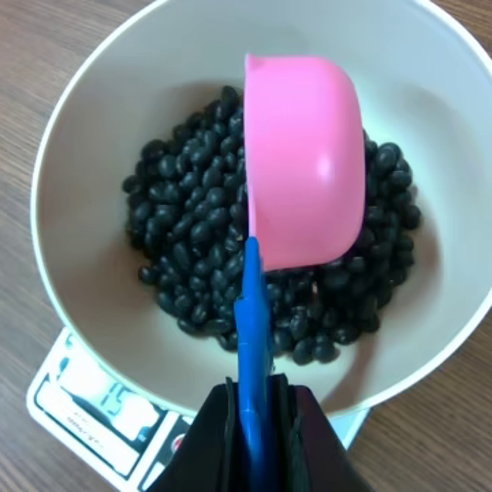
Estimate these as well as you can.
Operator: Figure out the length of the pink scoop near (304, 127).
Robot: Approximately 6.3 centimetres.
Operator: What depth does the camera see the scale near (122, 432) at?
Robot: Approximately 21.7 centimetres.
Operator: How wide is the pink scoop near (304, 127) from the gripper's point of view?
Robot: Approximately 3.5 centimetres.
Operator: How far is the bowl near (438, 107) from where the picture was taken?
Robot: Approximately 17.4 centimetres.
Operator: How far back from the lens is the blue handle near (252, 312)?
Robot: Approximately 9.1 centimetres.
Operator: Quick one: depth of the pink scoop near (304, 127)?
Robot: Approximately 12.5 centimetres.
